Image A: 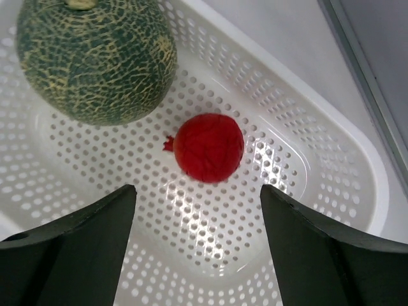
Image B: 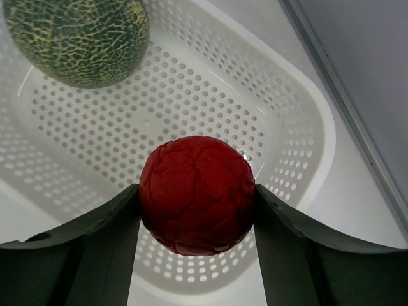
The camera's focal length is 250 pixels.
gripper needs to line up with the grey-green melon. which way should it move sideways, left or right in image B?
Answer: left
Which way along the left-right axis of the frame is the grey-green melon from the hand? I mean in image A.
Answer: left
